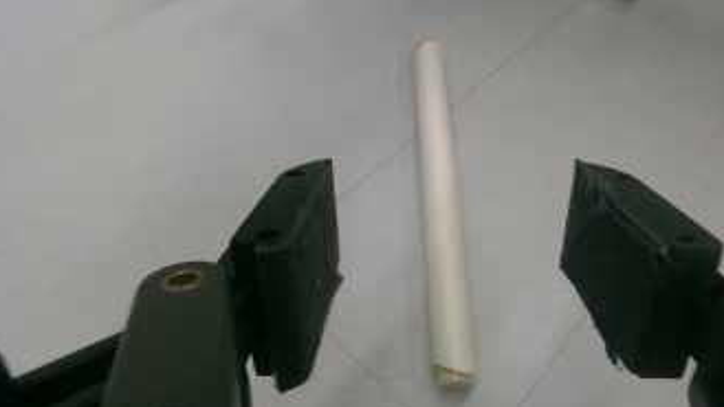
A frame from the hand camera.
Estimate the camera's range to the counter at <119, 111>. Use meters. Depth: 0.184 m.
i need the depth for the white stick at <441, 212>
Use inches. That's 6.6 in.
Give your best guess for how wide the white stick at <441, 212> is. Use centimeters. About 1.2 cm, judging by the image.
